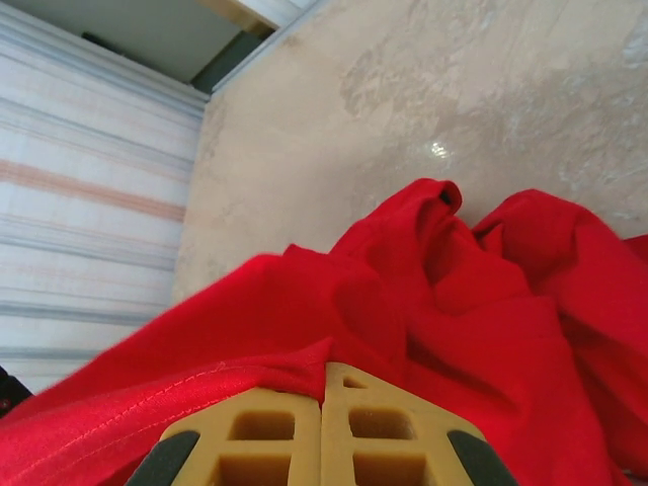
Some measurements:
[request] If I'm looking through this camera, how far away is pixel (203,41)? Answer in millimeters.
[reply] 3129
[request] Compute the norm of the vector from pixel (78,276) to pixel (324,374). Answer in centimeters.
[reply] 77.3
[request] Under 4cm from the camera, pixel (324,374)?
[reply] no
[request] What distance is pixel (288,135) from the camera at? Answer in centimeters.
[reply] 52.8
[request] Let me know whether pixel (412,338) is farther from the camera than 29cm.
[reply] no
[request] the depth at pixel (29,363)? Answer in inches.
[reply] 26.3
